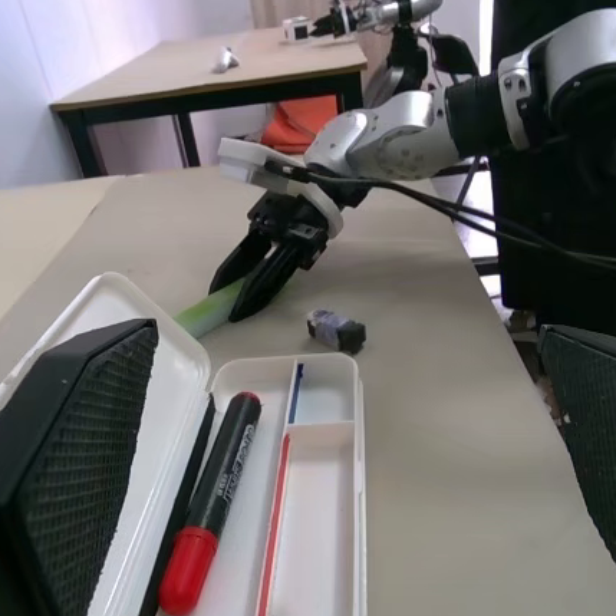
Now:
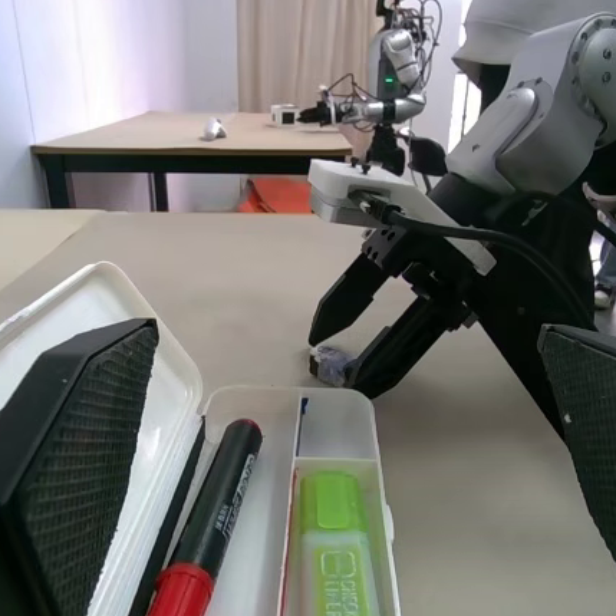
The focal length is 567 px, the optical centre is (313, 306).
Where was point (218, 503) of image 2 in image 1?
[221, 472]
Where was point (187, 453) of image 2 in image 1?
[197, 427]
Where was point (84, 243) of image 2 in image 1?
[105, 213]
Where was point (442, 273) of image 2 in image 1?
moved
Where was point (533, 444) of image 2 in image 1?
[511, 388]
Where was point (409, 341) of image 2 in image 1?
moved
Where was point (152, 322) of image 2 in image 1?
on the gripper
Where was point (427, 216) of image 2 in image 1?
moved
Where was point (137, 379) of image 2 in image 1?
on the gripper
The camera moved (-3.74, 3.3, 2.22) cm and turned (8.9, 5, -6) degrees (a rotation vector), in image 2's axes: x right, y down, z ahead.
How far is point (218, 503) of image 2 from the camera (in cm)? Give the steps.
Match in image 1: (221, 472)
Lens distortion: small
Corrected for the turn = (221, 472) rotated by (-8.9, -5, 6) degrees = (139, 563)
Shift in x = 139 − 218 = -79 px
Pixels from centre = 139 − 313 = -174 px
Depth = (focal length × move right − pixels from centre × move ahead) ÷ shift = (567 × (-3.74) − (-174) × 2.22) ÷ (-79) = (-2120.58 − (-386.28)) ÷ (-79) = -1734.3 ÷ (-79) = 22.0 cm
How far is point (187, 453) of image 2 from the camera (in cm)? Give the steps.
Match in image 1: (197, 427)
Lens distortion: small
Corrected for the turn = (197, 427) rotated by (-8.9, -5, 6) degrees = (120, 510)
Shift in x = 120 − 187 = -67 px
Pixels from centre = 120 − 313 = -193 px
Depth = (focal length × move right − pixels from centre × move ahead) ÷ shift = (567 × (-3.74) − (-193) × 2.22) ÷ (-67) = (-2120.58 − (-428.46)) ÷ (-67) = -1692.12 ÷ (-67) = 25.3 cm
